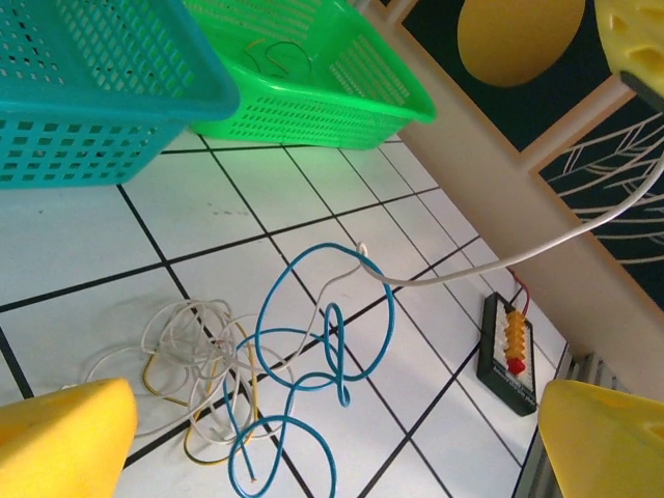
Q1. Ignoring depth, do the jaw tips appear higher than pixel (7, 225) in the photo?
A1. no

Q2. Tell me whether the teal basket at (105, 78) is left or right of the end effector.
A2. left

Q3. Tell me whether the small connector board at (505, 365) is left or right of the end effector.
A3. right

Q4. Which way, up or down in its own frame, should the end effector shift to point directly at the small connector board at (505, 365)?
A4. down

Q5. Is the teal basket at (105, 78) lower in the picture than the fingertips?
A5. no

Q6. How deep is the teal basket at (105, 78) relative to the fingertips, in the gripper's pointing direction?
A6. 27.1 centimeters

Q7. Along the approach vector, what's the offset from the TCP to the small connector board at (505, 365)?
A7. 26.1 centimeters

